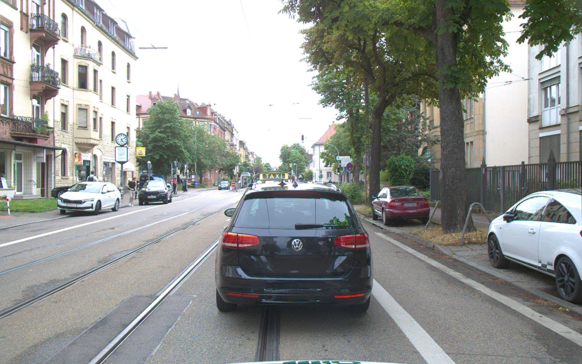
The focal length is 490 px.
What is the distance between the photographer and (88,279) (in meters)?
7.55

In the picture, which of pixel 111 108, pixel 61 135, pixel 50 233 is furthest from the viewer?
pixel 111 108

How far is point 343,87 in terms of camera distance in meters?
33.5

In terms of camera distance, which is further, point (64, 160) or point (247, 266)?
point (64, 160)

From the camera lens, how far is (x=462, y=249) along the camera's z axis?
1134 cm

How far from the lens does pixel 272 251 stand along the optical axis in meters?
4.86

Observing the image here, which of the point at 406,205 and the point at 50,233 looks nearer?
the point at 50,233

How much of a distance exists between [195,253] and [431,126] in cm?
3243

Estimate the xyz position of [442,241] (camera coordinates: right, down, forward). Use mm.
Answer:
(3582, 1457, 11973)

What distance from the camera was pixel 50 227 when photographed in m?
17.1

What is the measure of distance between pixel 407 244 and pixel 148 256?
6.54 m

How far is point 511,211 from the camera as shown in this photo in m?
8.65

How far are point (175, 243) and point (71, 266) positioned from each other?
10.4 ft

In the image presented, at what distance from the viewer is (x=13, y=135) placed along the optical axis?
31240mm

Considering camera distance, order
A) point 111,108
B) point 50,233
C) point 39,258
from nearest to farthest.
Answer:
point 39,258, point 50,233, point 111,108

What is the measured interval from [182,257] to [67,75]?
35198 mm

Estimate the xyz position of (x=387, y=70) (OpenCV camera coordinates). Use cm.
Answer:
(424, -479, 2269)

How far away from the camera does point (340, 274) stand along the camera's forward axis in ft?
16.1

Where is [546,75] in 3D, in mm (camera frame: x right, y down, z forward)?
(13916, -5459, 27174)

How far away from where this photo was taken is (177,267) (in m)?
8.53

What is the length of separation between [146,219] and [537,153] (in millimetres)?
21820

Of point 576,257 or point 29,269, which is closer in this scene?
point 576,257

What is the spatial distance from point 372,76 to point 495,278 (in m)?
18.2
